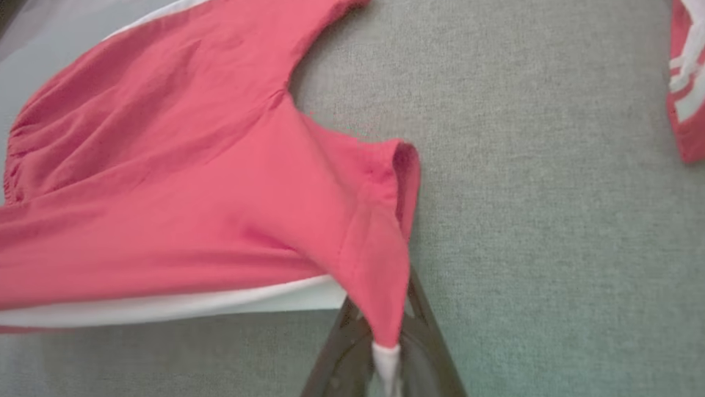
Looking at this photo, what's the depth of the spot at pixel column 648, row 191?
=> Roughly 0.155 m
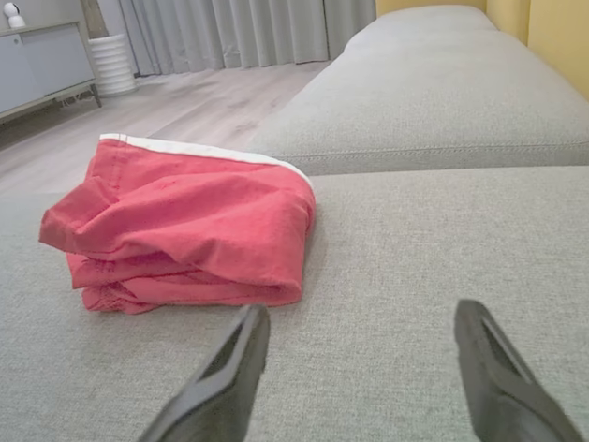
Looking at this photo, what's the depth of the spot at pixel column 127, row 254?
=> Roughly 0.266 m
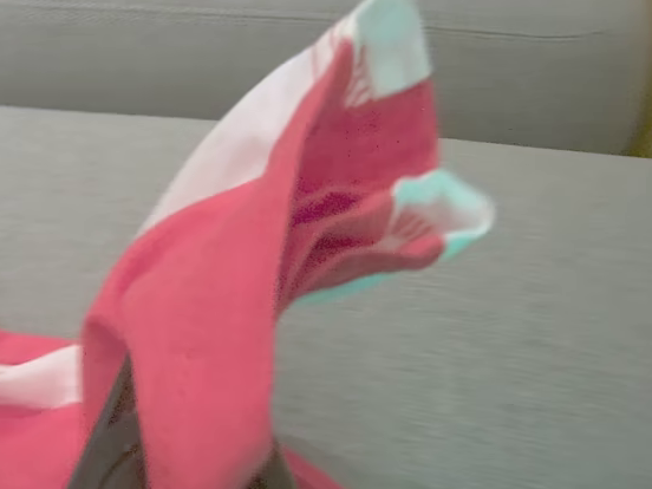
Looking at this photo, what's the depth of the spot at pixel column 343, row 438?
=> Roughly 0.186 m
